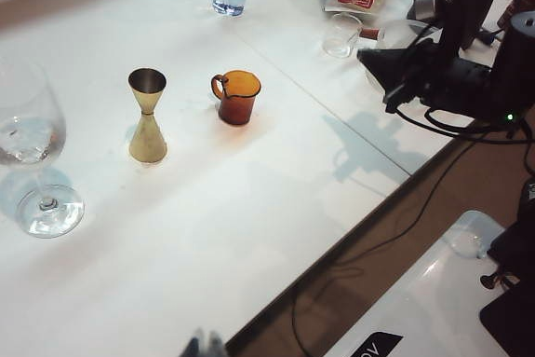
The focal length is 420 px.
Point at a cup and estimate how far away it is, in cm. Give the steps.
Position in the image: (240, 85)
Opposite edges: (232, 71), (246, 123)
Size in pixels = sqrt((246 - 232)**2 + (123 - 71)**2) = 54 px
True size ~ 8.0 cm
Distance from the camera = focal length * true size / size in pixels = 420 * 8.0 / 54 = 62.2 cm
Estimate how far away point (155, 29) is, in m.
0.755
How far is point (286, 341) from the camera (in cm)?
119.2
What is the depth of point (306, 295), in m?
1.285
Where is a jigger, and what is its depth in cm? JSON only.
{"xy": [147, 81], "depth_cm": 50.5}
